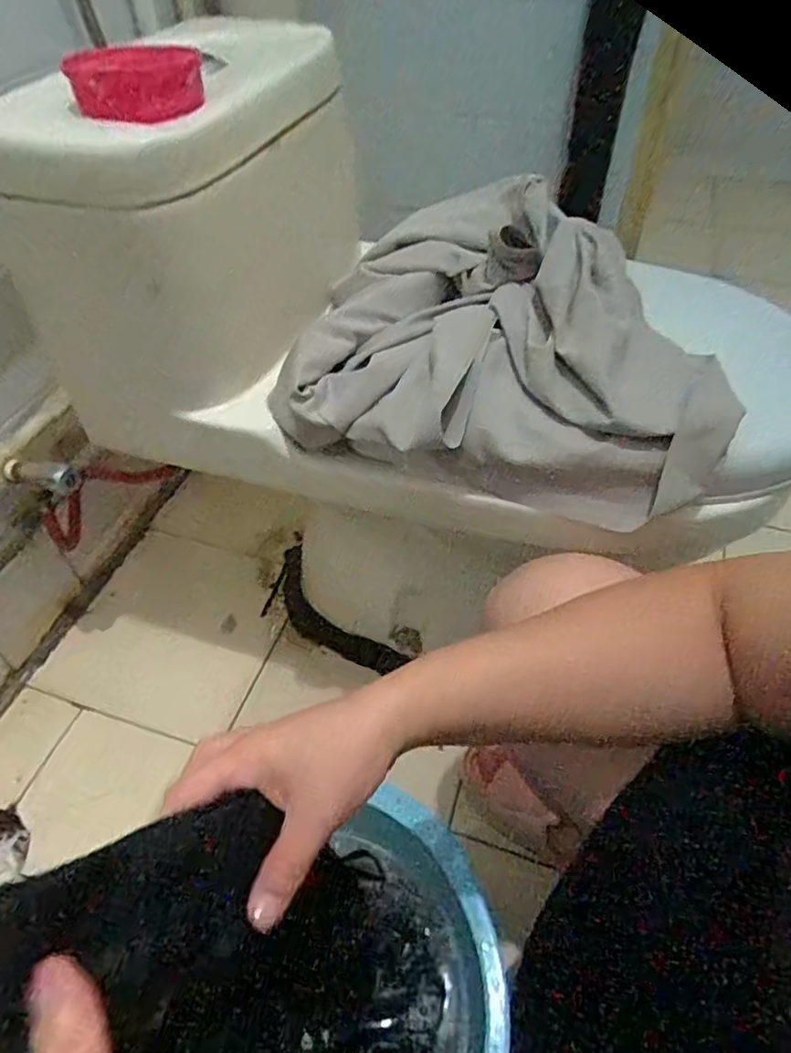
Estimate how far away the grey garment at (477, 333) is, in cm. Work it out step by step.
Edges: (370, 247), (693, 501)
True span ≈ 35.8 cm
Span in the image = √((693 − 370)² + (501 − 247)²) = 411 px
Focal length ≈ 630 px
Depth = focal length × true span ÷ span in the image = 630 × 35.8 ÷ 411 = 54.9 cm
